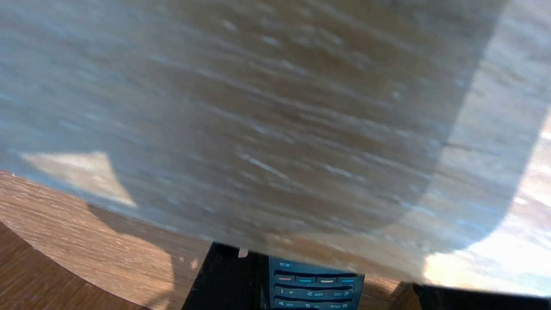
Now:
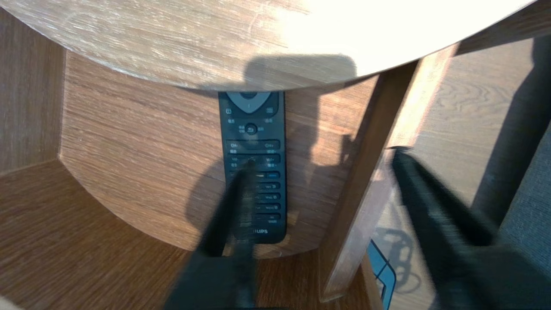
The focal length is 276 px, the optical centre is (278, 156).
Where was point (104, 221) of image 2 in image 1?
[67, 297]
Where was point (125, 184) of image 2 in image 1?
[97, 239]
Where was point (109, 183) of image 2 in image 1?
[72, 238]
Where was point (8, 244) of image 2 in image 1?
out of view
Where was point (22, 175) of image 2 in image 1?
out of view
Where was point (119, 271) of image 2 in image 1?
out of view
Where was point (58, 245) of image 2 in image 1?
out of view
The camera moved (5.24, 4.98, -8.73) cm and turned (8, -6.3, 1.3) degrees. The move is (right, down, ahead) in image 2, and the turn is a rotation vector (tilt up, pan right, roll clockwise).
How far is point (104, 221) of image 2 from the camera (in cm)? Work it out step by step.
Match in image 1: (67, 297)
Lens distortion: small
With the camera's turn undone = (67, 297) rotated by (-8, 6.3, -1.3) degrees = (100, 341)
Disparity in y = 341 − 221 = 120 px
Pixels from centre = 341 − 156 = 185 px
Depth = (focal length × move down − pixels from centre × move ahead) ÷ disparity = (276 × 4.98 − 185 × (-8.73)) ÷ 120 = (1374.48 − (-1615.05)) ÷ 120 = 2989.53 ÷ 120 = 24.9 cm
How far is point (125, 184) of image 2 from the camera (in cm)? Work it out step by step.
Match in image 1: (97, 239)
Lens distortion: small
With the camera's turn undone = (97, 239) rotated by (-8, 6.3, -1.3) degrees = (132, 280)
Disparity in y = 280 − 184 = 96 px
Pixels from centre = 280 − 156 = 124 px
Depth = (focal length × move down − pixels from centre × move ahead) ÷ disparity = (276 × 4.98 − 124 × (-8.73)) ÷ 96 = (1374.48 − (-1082.52)) ÷ 96 = 2457 ÷ 96 = 25.6 cm
